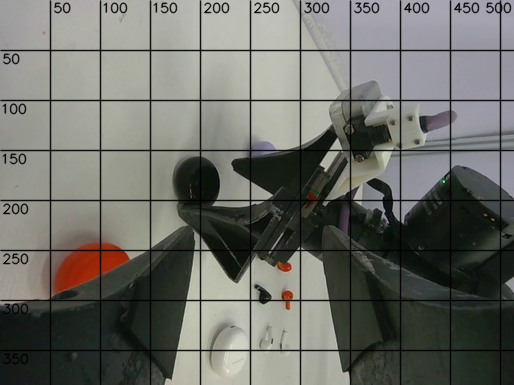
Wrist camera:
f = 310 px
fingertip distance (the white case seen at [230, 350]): 21.5 cm
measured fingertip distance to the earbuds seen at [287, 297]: 32.7 cm
